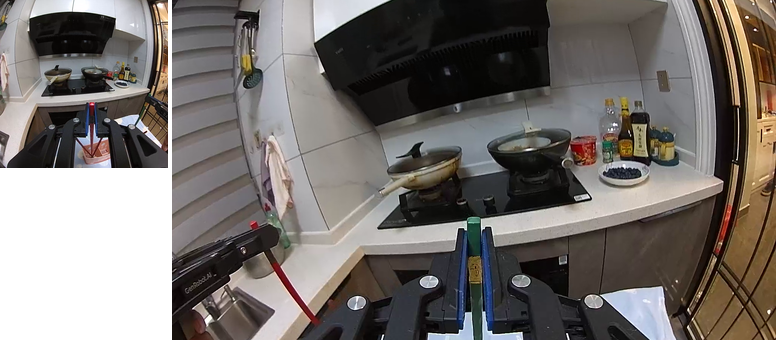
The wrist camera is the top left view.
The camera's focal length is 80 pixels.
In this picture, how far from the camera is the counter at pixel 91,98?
68.1cm.

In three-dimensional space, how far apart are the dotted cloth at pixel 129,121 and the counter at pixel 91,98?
37.6cm.

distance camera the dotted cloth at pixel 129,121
46.1cm.

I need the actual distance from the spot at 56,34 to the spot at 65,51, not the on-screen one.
30.6cm.

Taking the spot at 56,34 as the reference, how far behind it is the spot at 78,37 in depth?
12.9cm.

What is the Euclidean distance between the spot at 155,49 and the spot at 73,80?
118.6cm.

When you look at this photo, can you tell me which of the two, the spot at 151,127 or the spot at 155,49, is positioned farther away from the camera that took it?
The spot at 151,127.

